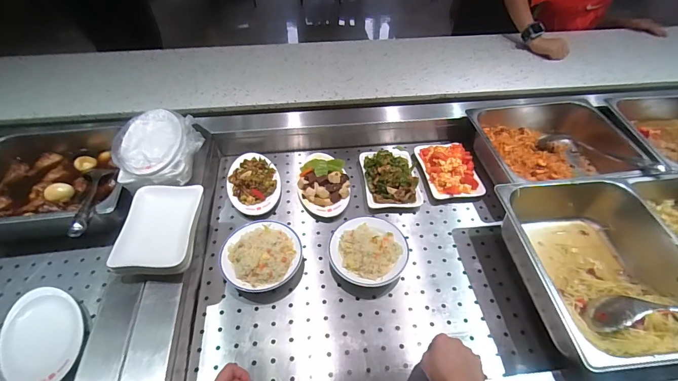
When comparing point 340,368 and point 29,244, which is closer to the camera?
point 340,368

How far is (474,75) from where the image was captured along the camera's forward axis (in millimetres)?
951

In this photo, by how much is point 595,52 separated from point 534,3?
222mm

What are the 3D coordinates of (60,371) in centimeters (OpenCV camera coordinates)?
(-42.7, 27.7, 55.1)

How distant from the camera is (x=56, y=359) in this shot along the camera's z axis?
1.855 feet

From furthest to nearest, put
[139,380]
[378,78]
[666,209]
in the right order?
[378,78]
[666,209]
[139,380]

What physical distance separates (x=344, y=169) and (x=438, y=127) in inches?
11.01

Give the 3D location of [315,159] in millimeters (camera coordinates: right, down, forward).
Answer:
(-53, -71, 831)

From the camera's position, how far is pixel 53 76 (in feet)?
3.17

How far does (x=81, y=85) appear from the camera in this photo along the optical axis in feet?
3.06

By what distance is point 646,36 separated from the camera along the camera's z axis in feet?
3.71

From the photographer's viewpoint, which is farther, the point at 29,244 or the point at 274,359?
the point at 29,244

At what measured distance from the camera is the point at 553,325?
1.909 ft

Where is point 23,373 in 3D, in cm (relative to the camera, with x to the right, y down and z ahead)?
(-48.2, 28.0, 55.0)

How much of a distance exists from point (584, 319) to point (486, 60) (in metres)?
0.71

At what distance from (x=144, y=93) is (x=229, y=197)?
38.8 centimetres

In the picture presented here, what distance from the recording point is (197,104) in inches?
34.31

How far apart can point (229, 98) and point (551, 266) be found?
792 mm

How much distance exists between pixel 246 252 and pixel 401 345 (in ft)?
1.03

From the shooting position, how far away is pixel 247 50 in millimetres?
1059

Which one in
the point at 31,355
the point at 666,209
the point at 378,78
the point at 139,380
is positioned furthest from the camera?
the point at 378,78

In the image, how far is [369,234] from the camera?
692 mm
